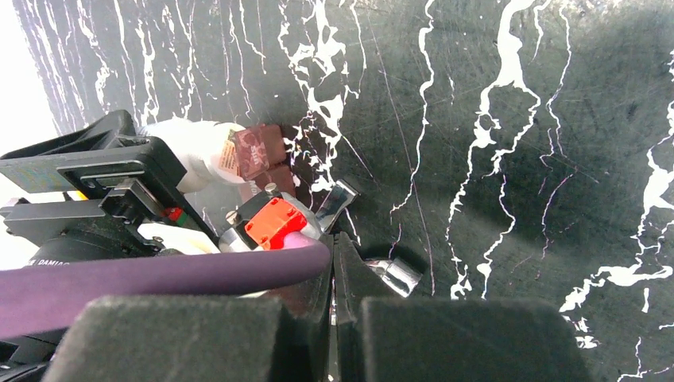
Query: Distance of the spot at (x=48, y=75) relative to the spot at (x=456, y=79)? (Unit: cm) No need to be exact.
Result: Around 62 centimetres.
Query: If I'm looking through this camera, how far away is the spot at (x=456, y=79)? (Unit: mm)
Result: Around 157 millimetres.
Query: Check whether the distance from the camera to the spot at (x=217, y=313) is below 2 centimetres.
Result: No.
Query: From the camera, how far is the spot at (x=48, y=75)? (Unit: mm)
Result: Around 515 millimetres.
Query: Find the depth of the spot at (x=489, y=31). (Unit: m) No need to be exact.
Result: Around 0.14 metres.
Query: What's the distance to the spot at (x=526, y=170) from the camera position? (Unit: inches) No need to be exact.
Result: Around 6 inches.
